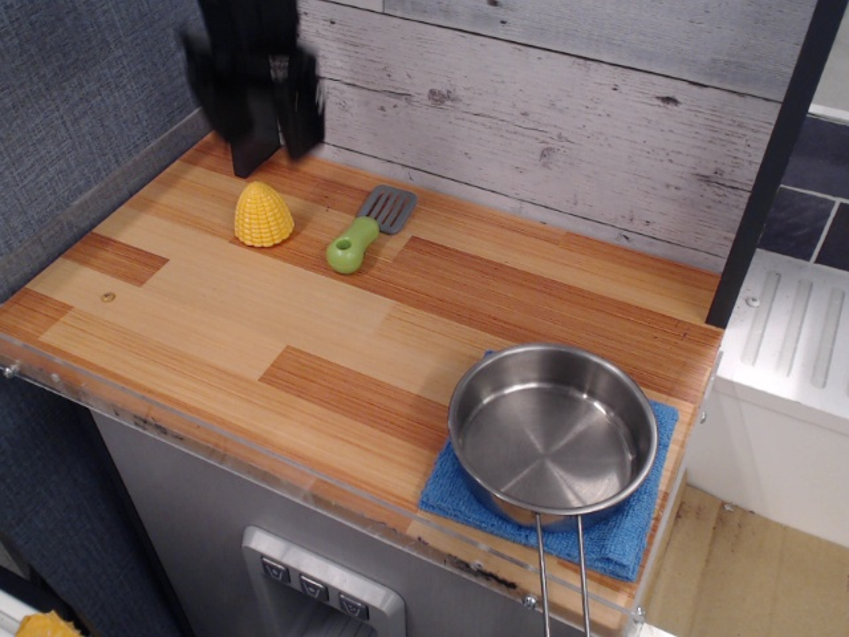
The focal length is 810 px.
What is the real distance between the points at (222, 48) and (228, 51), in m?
0.007
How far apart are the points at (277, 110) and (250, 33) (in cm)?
4.2
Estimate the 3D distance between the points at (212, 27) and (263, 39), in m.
0.03
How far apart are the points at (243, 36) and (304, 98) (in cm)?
4.4
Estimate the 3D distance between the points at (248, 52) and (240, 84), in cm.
3.3
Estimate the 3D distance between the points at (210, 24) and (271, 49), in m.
0.04
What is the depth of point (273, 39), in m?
0.44
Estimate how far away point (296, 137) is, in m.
0.45
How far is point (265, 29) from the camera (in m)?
0.44
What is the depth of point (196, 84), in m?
0.47
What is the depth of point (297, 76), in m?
0.43
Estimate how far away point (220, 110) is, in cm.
48.3
